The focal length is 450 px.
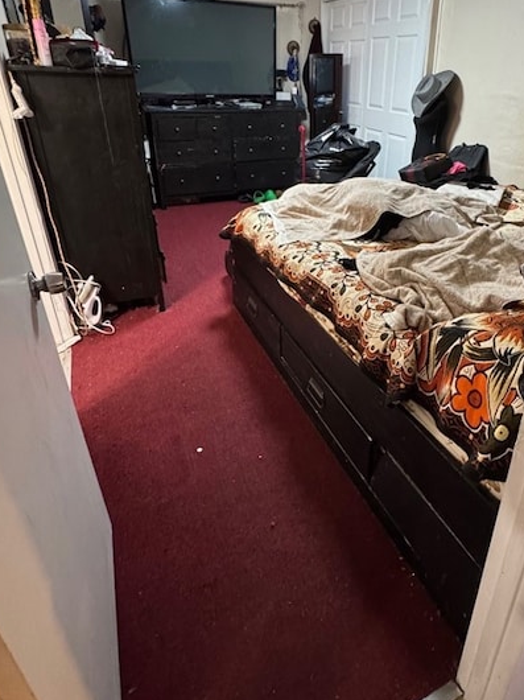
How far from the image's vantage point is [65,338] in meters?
2.27

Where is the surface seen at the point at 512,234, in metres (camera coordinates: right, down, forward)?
(0.94, -0.44, 1.54)

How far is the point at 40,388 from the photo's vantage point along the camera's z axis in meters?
0.91

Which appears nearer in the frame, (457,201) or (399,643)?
(399,643)

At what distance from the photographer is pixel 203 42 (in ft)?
12.9

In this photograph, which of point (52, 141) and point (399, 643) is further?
point (52, 141)

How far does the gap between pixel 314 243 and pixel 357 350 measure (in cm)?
58

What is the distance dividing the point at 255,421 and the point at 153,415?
405mm

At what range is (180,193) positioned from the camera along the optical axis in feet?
13.5

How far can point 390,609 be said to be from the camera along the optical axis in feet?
4.00

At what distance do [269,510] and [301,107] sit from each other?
3954 mm

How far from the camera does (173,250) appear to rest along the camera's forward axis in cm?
331

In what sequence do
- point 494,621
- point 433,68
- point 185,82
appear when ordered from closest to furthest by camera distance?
point 494,621 → point 433,68 → point 185,82

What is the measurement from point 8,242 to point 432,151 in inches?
140

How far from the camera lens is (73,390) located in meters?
2.04

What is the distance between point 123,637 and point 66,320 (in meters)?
1.49

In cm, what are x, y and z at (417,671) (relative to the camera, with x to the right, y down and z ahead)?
(37, 73, 110)

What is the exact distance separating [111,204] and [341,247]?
3.94 ft

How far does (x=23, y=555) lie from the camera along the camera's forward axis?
0.65 metres

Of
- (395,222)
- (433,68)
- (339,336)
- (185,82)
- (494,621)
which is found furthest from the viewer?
(185,82)

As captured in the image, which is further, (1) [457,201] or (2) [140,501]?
(1) [457,201]

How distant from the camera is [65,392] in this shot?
1.15 m

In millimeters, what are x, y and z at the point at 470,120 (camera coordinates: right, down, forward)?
(1635, -1803, 3144)
